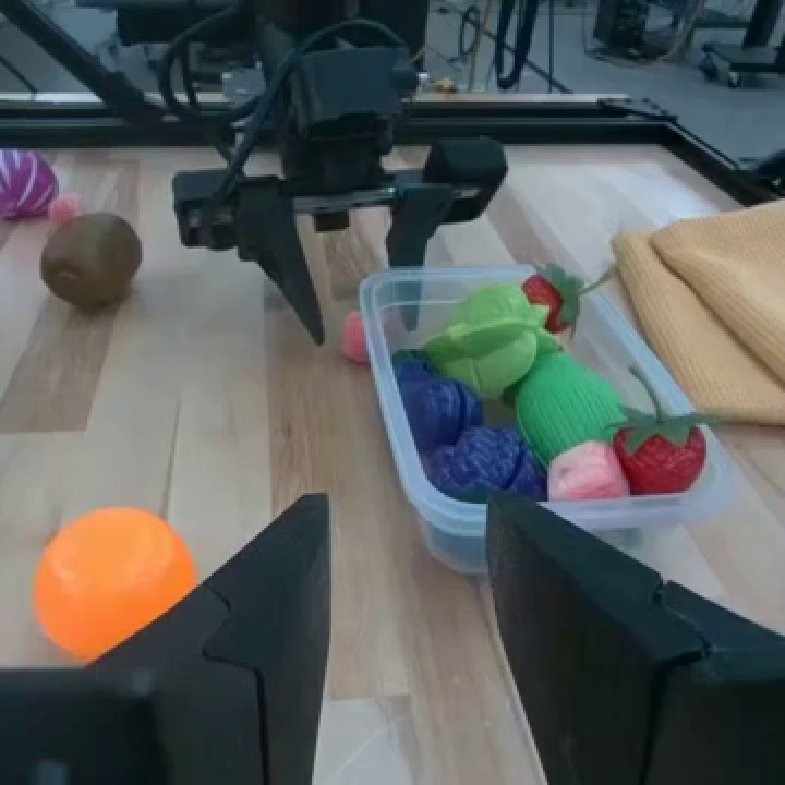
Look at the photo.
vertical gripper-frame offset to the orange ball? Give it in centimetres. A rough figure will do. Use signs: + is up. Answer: -7
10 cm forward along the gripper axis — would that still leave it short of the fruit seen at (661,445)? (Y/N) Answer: Y
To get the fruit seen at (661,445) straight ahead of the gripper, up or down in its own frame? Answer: down
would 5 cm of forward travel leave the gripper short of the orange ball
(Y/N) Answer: Y
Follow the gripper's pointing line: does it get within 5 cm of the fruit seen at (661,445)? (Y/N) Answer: N
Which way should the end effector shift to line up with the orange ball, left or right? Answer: left
